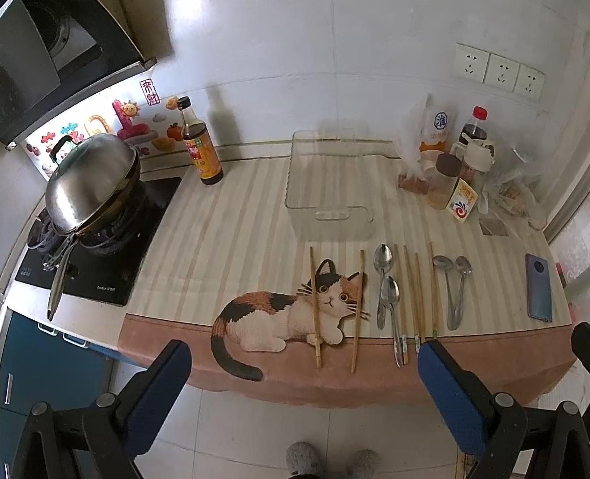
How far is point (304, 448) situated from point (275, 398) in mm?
687

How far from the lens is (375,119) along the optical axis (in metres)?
0.618

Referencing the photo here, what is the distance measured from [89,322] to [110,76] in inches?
22.55

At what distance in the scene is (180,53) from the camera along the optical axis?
495mm

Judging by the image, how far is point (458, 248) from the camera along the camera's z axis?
502mm

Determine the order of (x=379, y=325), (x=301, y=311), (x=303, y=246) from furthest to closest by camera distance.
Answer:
1. (x=303, y=246)
2. (x=301, y=311)
3. (x=379, y=325)

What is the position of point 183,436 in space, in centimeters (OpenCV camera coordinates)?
(-53.3, 90.3, 96.1)

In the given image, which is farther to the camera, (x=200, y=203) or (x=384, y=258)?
(x=200, y=203)

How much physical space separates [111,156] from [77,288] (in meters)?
0.351

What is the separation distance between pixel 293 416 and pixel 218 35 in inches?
52.22

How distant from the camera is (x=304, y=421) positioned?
3.209ft

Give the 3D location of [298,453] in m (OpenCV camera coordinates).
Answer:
(0.007, 0.846, 0.850)

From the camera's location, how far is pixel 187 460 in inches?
34.95

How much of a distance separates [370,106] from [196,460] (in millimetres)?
1490

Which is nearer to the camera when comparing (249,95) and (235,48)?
(235,48)

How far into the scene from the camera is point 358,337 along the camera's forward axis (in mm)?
425

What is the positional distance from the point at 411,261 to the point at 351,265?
12.1 cm

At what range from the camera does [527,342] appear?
0.357 meters

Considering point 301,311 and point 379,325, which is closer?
point 379,325

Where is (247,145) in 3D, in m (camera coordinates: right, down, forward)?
(-0.129, -0.259, 0.717)

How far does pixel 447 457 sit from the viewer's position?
2.527 ft

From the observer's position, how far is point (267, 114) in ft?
2.105

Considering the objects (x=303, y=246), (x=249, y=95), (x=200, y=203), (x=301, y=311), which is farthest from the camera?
(x=200, y=203)
